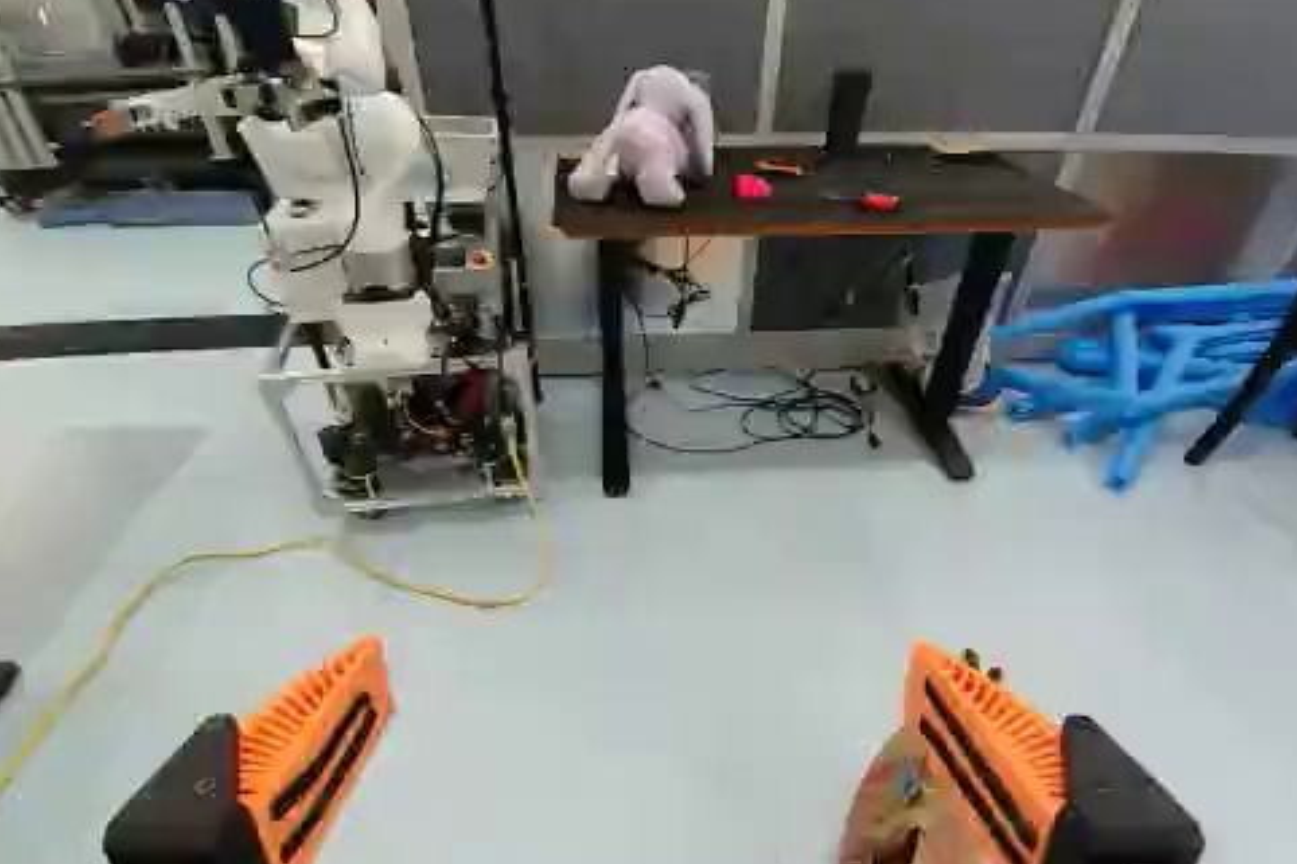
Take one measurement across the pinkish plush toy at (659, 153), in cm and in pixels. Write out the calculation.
Physical size ~ 19.5 cm
Edge pixels: (611, 123), (695, 176)
Apparent size = sqrt((695 - 611)**2 + (176 - 123)**2) = 99 px
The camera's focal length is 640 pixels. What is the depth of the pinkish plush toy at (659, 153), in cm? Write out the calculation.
Depth = focal length * physical size / apparent size = 640 * 19.5 / 99 = 126.1 cm
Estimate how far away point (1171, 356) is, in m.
1.74
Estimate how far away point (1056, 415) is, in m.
1.86
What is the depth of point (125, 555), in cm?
145.1
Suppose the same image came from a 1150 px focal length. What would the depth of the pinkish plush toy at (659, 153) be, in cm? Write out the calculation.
Depth = focal length * physical size / apparent size = 1150 * 19.5 / 99 = 226.5 cm
